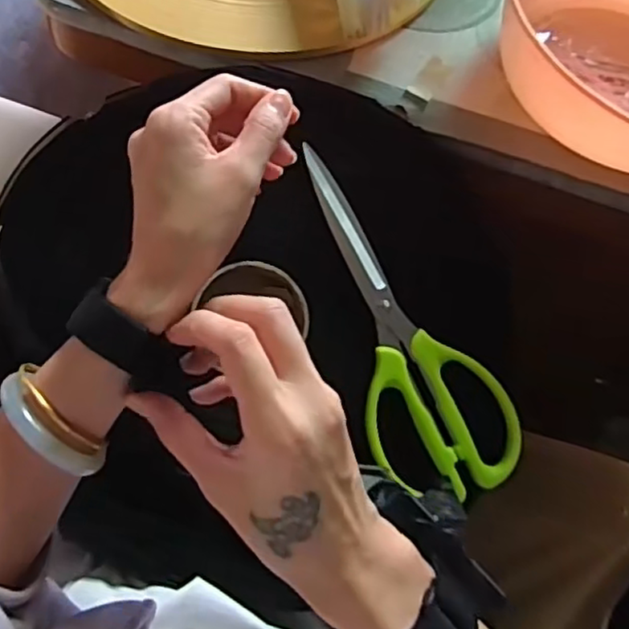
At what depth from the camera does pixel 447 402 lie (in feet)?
1.53

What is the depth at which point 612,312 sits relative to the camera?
78.4 cm

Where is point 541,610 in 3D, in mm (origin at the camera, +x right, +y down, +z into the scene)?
(137, 187, 514)

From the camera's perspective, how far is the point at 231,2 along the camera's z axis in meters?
0.49

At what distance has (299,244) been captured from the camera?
457mm

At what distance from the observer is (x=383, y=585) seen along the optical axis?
0.978 feet

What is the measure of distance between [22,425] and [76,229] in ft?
0.62

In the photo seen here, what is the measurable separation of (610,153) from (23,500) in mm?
455

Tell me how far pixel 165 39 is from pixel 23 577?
387mm

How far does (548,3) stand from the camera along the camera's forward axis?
0.55m

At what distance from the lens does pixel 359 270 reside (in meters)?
0.46

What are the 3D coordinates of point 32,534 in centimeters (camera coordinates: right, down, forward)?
(-13.5, 10.2, 29.7)

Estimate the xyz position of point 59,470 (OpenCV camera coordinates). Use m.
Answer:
(-0.119, 0.070, 0.287)

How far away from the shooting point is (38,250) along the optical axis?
41.6cm

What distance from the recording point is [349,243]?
462 millimetres

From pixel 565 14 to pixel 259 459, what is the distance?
0.48 m

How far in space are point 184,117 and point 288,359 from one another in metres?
0.12
